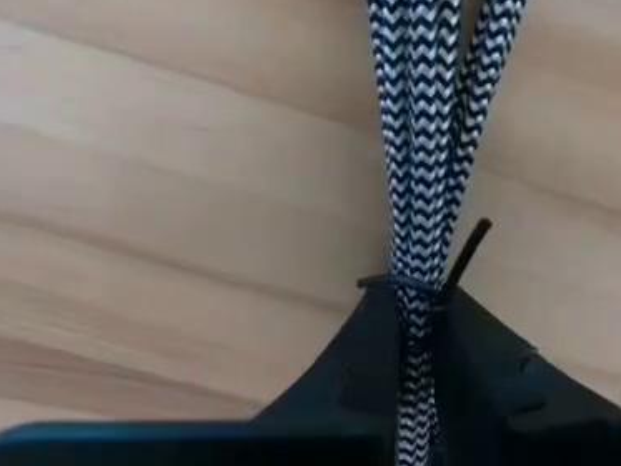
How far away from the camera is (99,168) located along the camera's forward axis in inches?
4.61

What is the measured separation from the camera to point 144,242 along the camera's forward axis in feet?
0.399

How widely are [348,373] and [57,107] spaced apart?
0.083m

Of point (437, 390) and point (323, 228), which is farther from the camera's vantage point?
point (323, 228)

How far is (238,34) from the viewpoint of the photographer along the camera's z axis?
10.6 cm

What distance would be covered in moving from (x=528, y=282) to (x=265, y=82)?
7.1 centimetres

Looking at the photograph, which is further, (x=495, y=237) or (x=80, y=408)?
(x=80, y=408)

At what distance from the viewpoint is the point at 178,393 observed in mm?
133

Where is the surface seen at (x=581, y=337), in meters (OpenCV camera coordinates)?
(0.062, 0.024, 0.120)

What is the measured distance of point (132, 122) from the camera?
0.372 ft

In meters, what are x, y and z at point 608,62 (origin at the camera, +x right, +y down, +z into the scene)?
(0.059, -0.034, 0.101)

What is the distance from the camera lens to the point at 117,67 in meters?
0.110

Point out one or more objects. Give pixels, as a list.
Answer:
- black-and-white braided USB-C cable (427, 110)
- thin black tie (410, 267)

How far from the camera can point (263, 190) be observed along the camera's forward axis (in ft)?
0.379

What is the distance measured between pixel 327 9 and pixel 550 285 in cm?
7.5

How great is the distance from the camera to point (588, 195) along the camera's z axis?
11.0 centimetres

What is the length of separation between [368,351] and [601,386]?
8.1 centimetres

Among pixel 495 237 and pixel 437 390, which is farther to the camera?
pixel 495 237
